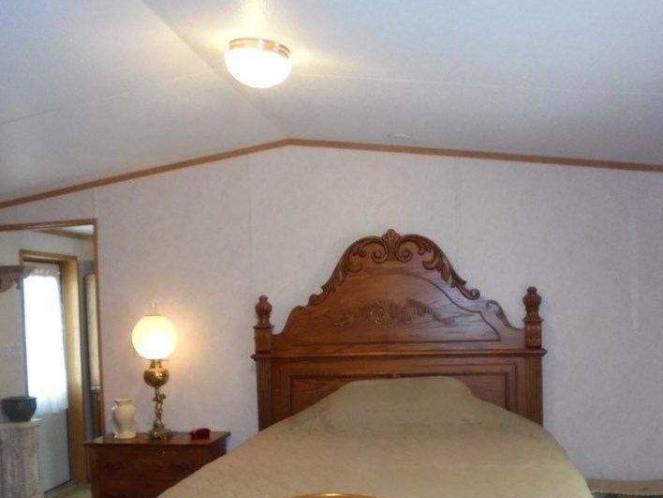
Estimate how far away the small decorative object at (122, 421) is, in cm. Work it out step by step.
Endpoints: (122, 398), (124, 439)
Real size ≈ 24.7 cm
Size in pixels = √((124 − 122)² + (439 − 398)²) = 41 px
Focal length ≈ 720 px
Distance = focal length × real size ÷ size in pixels = 720 × 24.7 ÷ 41 = 433.8 cm
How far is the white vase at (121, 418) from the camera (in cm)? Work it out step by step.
Endpoints: (122, 398), (124, 439)
Real size ≈ 25.1 cm
Size in pixels = √((124 − 122)² + (439 − 398)²) = 41 px
Distance = focal length × real size ÷ size in pixels = 720 × 25.1 ÷ 41 = 440.8 cm
